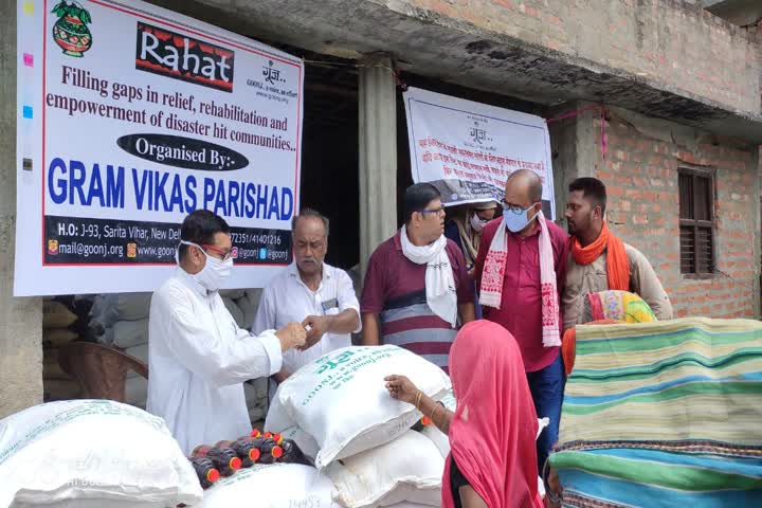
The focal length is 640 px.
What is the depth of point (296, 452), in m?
2.47
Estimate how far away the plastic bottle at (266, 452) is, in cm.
238.7
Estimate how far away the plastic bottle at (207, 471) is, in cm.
218.2
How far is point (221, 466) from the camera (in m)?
2.25
